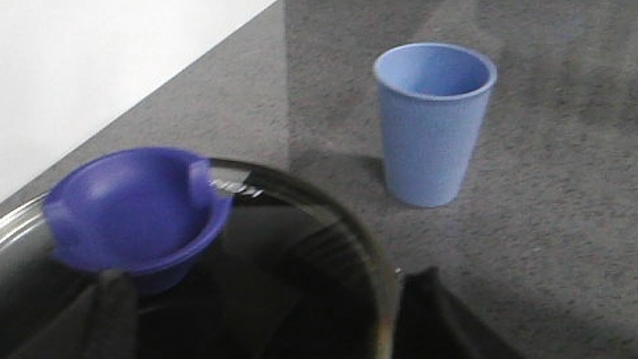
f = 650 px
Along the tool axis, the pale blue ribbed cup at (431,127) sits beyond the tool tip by 31.9 cm.
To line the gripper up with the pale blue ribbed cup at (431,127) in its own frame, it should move 11.5 cm right and 8.0 cm down.
